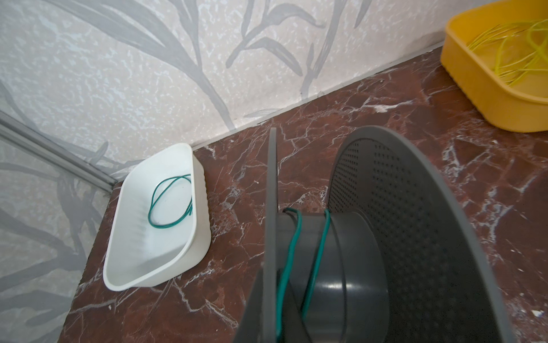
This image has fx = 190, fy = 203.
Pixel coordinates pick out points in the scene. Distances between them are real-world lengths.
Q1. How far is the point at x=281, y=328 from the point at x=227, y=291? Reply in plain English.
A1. Measured point to point, the point at x=281, y=328 and the point at x=227, y=291 are 26.8 centimetres apart.

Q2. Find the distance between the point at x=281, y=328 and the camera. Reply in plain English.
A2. Along the camera's viewing axis, the point at x=281, y=328 is 6.0 centimetres out.

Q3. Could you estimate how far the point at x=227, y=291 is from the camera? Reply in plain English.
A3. By my estimate, the point at x=227, y=291 is 28.8 centimetres from the camera.

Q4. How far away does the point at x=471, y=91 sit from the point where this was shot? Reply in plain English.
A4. The z-distance from the camera to the point at x=471, y=91 is 31.3 centimetres.

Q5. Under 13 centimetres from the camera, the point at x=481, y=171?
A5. No

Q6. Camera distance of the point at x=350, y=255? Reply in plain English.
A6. The point at x=350, y=255 has a depth from the camera of 11.2 centimetres.

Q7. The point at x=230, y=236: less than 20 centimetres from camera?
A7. No

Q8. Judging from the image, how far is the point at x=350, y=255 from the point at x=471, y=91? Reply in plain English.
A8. Going straight from the point at x=350, y=255 to the point at x=471, y=91 covers 38.1 centimetres.

